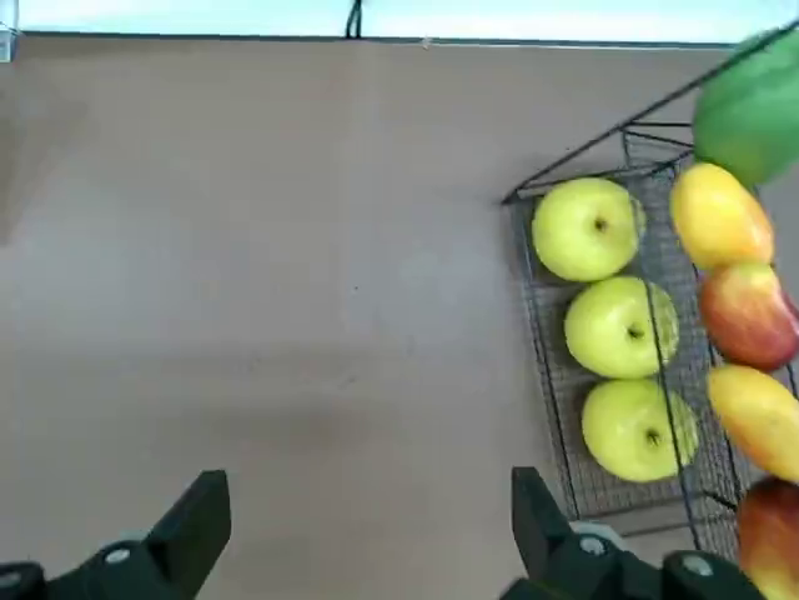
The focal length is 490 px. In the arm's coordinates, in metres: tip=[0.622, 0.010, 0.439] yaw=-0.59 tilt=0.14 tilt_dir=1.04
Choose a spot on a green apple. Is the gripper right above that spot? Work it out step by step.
Green apple: at (608, 319)
Where the gripper would land: (399, 357)
Error right in the picture ≈ 0.216 m
Error up in the picture ≈ 0.044 m
Picture right, in the arm's axes = (cos(yaw), sin(yaw)) = (cos(-0.59), sin(-0.59)) = (0.831, -0.556)
Picture up, in the arm's axes = (-sin(yaw), cos(yaw)) = (0.556, 0.831)
Move = error right × picture right + error up × picture up = 0.216 × (0.831, -0.556) + 0.044 × (0.556, 0.831) = (0.204, -0.084) m
Goal = tip + move = (0.622, 0.010) + (0.204, -0.084) = (0.826, -0.074) m
Distance to move = √(0.204² + (-0.084)²) = 0.221 m
Lined up (within 0.02 m)? 0.221 ≥ 0.02, so no
